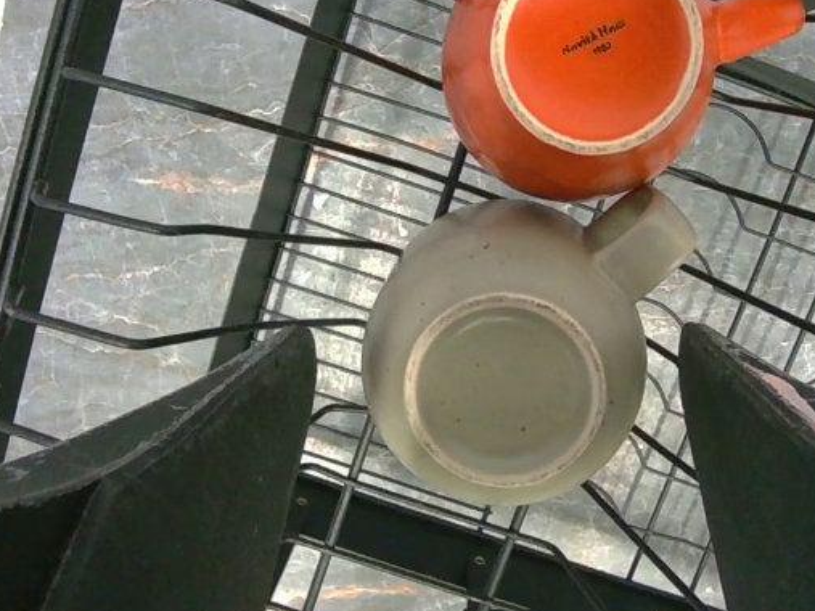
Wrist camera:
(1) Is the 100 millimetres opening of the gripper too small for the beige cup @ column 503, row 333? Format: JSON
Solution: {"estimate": false}
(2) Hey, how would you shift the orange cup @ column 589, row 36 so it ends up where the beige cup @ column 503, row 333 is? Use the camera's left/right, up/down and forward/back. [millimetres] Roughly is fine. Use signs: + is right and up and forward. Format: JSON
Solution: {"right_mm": -15, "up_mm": -55, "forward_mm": 8}
